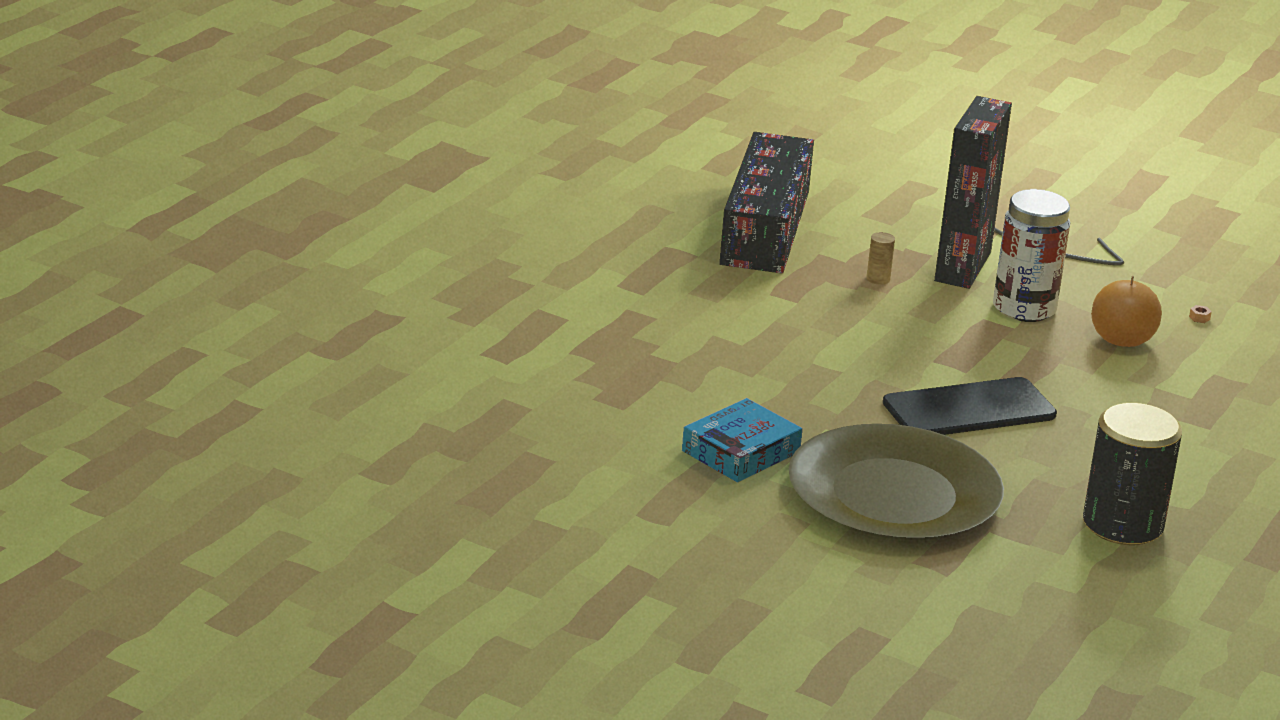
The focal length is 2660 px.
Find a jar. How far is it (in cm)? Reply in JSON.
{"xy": [1032, 255], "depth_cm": 272.0}
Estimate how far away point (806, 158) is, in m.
2.93
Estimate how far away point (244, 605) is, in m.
2.23
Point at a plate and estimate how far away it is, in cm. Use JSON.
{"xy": [896, 480], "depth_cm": 246.5}
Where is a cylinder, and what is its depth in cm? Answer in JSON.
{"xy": [880, 258], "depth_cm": 280.2}
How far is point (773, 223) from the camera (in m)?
2.80
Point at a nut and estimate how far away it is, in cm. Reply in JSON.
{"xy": [1200, 314], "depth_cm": 278.1}
